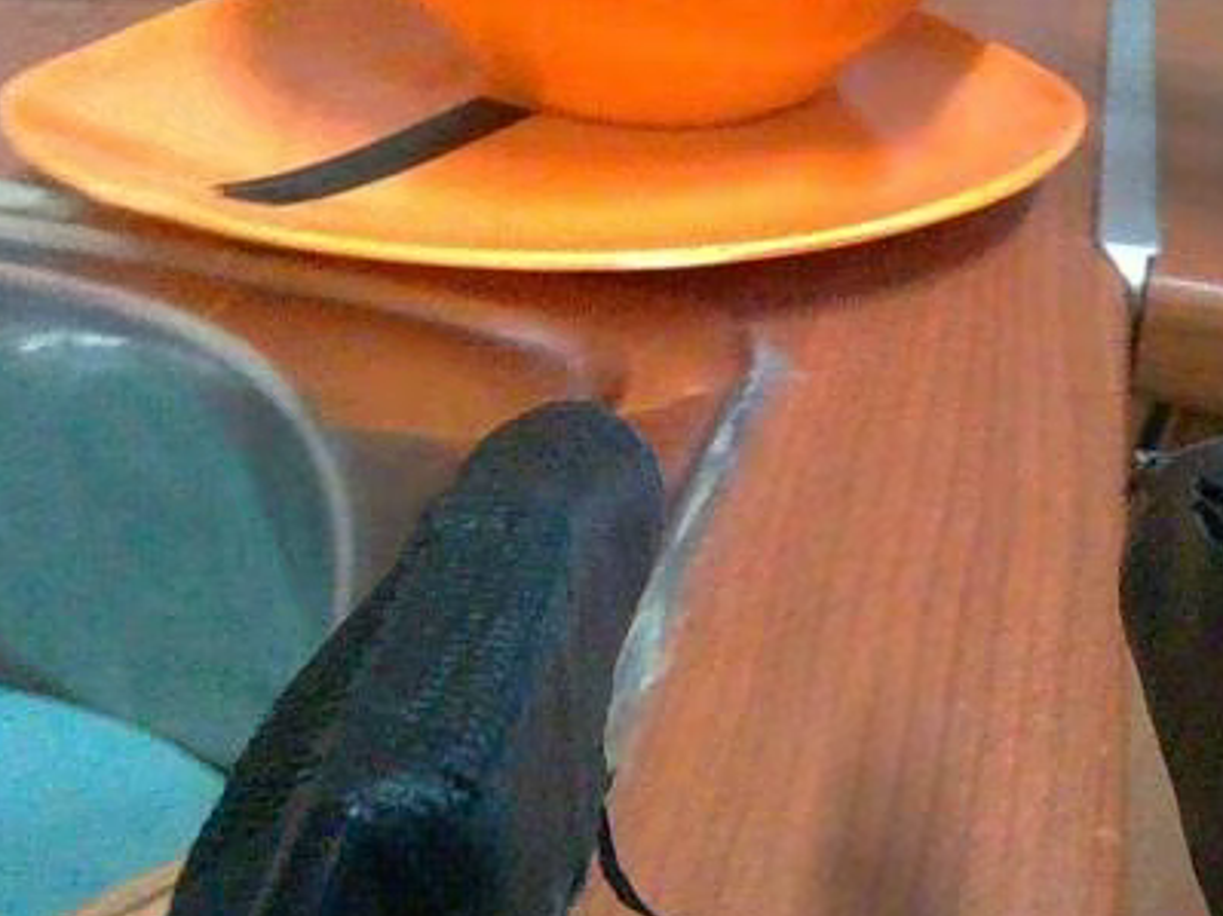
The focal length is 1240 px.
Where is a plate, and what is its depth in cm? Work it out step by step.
Pixel: (553, 157)
Opposite edges: (9, 80), (1047, 174)
Apparent size = sqrt((1047 - 9)^2 + (174 - 80)^2) = 1042 px
Physical size: about 22.1 cm
Depth = focal length * physical size / apparent size = 1240 * 22.1 / 1042 = 26.3 cm
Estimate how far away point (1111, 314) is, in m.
0.254
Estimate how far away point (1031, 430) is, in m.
0.217
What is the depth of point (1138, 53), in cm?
37.8
